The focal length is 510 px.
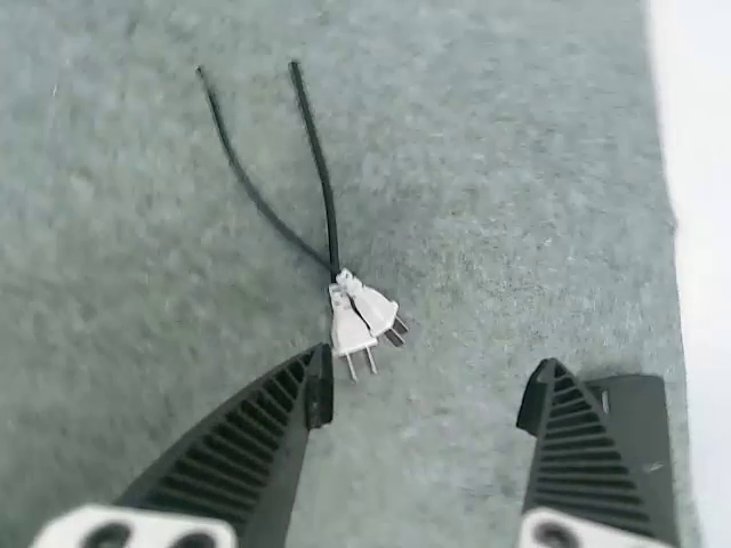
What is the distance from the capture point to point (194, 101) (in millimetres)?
267

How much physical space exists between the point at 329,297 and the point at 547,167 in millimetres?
196

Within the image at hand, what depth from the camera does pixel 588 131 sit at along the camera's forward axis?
1.303 feet

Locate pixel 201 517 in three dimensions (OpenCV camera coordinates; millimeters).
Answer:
(-26, 37, 79)

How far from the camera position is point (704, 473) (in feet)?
1.300

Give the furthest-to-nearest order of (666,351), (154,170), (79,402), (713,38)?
(713,38)
(666,351)
(154,170)
(79,402)

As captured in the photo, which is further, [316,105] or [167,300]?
[316,105]

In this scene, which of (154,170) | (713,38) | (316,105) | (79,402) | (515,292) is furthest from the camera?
(713,38)

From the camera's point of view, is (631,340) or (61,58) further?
(631,340)

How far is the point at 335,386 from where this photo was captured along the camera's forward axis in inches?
10.82

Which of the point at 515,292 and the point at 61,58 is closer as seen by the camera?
the point at 61,58

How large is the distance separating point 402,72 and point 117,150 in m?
0.179

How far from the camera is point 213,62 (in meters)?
0.275

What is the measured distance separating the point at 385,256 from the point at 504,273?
0.284 ft

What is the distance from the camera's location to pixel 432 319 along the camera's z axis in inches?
12.03

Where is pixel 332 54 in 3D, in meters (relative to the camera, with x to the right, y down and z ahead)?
(-0.026, -0.133, 0.311)

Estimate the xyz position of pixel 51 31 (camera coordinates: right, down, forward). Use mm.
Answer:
(-153, -115, 242)

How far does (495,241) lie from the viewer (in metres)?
0.337

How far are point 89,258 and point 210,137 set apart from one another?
0.276ft

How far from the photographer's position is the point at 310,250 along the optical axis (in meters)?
0.275

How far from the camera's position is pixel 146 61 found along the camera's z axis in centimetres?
26.0

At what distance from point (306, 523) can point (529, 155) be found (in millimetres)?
274

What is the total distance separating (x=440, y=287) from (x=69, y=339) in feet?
0.638
